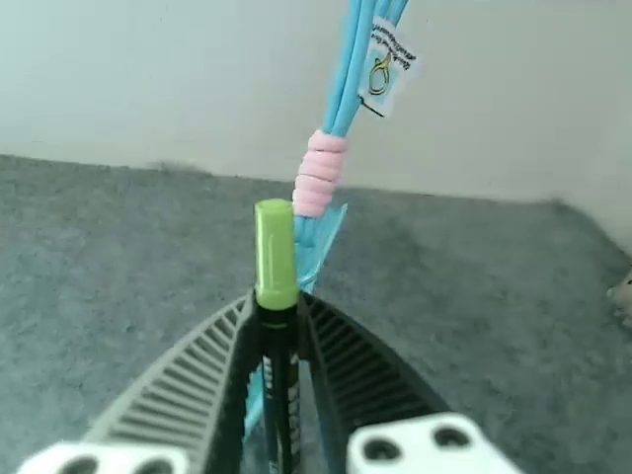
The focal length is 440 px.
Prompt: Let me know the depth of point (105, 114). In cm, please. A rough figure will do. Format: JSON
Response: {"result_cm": 44}

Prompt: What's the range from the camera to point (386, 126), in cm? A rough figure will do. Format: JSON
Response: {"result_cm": 54}

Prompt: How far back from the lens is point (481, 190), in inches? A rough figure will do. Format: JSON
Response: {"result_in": 26}

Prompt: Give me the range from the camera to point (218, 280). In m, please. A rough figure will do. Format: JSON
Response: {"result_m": 0.39}

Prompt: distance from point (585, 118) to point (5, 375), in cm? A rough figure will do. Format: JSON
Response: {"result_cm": 71}

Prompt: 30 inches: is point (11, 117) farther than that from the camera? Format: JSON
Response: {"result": false}

